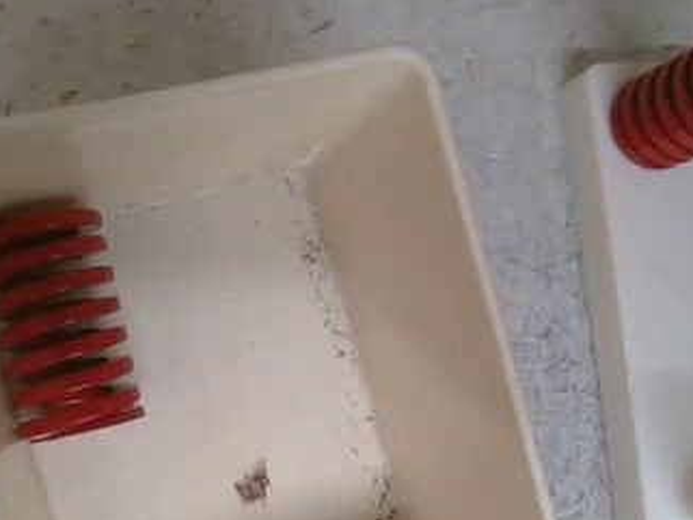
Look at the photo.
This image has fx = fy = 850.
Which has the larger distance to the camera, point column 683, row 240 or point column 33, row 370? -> point column 683, row 240
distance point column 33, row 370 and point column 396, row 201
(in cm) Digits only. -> 9.2
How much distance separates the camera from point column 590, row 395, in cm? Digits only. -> 26.9
